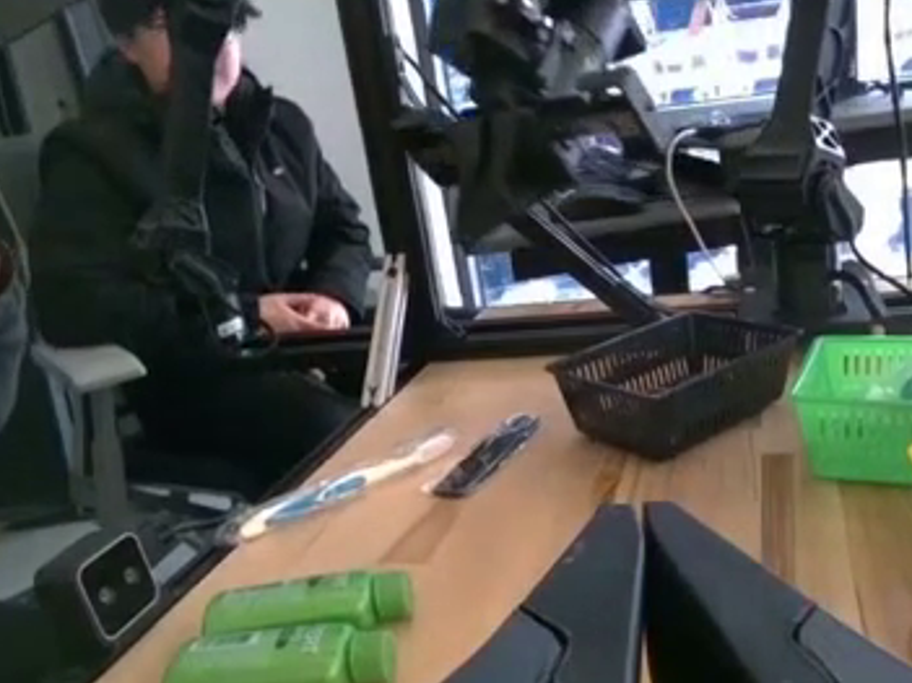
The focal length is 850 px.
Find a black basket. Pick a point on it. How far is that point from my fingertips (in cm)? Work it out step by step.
Where the fingertips would meet: at (653, 534), depth: about 10.9 cm
Black basket: at (637, 414), depth: about 56.0 cm
Ahead = object depth - fingertip depth = 56.0 - 10.9 = 45.1 cm
Right of the fingertips: about 3.3 cm
Down from the fingertips: about -0.3 cm
Distance = sqrt(ahead^2 + right^2 + down^2) = sqrt(45.1^2 + 3.3^2 + (-0.3)^2) = 45.2 cm
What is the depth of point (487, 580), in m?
0.458
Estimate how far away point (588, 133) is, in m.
0.483
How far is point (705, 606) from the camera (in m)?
0.076
